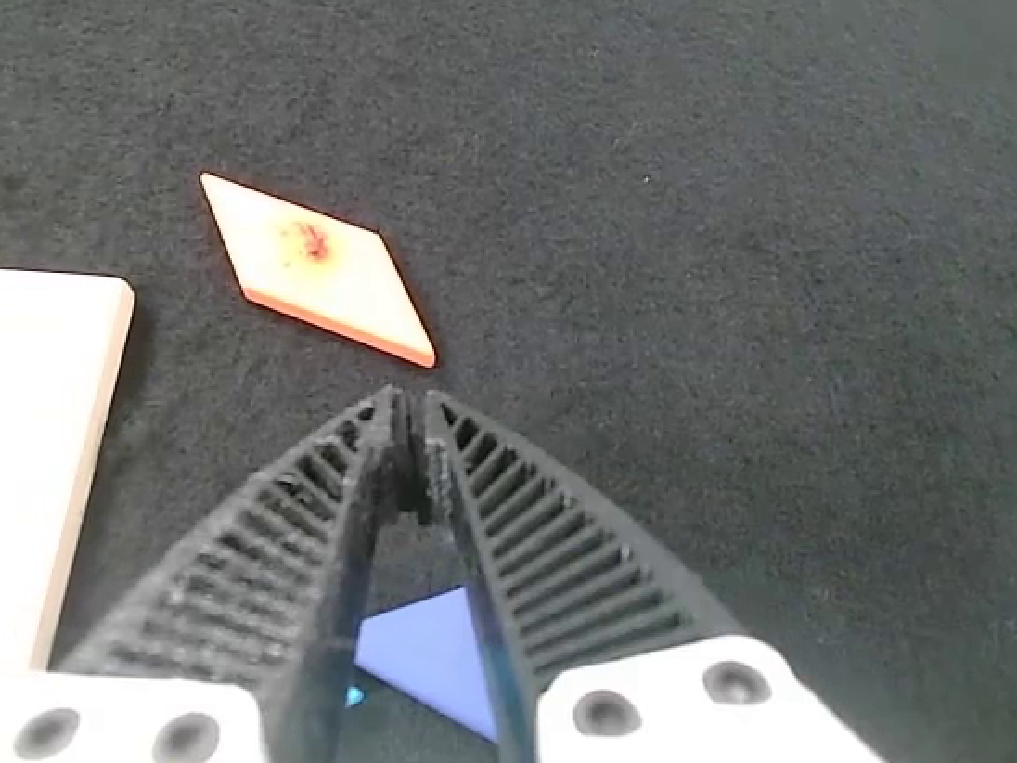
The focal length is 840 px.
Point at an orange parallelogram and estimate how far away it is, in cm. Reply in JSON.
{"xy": [318, 268], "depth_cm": 20.0}
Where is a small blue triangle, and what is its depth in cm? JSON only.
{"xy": [437, 652], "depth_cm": 16.0}
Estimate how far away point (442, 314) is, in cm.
20.6
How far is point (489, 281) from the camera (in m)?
0.211
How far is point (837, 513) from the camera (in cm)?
18.9
